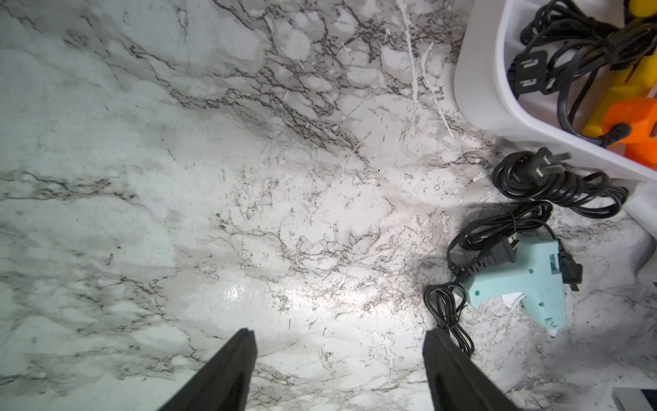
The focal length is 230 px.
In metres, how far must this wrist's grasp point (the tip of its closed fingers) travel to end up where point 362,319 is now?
0.146

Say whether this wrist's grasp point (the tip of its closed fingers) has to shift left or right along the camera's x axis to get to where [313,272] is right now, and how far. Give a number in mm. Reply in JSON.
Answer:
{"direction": "left", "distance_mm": 20}

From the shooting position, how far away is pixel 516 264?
0.729 ft

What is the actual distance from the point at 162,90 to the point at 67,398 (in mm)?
258

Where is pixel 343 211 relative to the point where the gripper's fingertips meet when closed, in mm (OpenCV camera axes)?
(8, -48, 114)

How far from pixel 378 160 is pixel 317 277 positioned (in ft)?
0.378

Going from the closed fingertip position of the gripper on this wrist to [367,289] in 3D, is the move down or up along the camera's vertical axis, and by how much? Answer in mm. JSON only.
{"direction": "down", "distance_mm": 23}

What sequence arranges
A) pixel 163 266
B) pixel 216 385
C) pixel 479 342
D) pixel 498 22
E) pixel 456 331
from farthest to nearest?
pixel 479 342, pixel 456 331, pixel 163 266, pixel 498 22, pixel 216 385

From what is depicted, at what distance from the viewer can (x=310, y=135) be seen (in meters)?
0.195

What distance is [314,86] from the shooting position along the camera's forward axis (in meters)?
0.189

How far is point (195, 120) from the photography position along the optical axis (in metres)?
0.180

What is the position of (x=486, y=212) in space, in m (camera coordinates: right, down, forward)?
(0.152, 0.003, 0.232)

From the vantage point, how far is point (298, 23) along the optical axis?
0.593 feet

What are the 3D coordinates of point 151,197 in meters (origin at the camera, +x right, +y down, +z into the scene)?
(-0.148, -0.009, 0.183)

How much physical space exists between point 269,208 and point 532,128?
20.3 centimetres

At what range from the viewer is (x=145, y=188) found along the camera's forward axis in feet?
0.597

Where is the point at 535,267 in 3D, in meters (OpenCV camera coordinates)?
(0.191, 0.052, 0.220)

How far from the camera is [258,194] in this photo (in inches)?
7.69

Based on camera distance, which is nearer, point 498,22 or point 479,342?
point 498,22

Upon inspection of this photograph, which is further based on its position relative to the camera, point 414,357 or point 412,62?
point 414,357

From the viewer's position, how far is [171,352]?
205 mm

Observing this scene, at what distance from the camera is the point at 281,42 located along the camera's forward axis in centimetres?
18.1

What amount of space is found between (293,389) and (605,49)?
38.0 cm

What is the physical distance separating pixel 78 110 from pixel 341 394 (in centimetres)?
32.2

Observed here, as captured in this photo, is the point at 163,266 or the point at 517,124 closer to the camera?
the point at 517,124

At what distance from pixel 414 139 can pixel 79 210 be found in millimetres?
278

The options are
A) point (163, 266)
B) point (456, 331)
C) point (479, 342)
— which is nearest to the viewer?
point (163, 266)
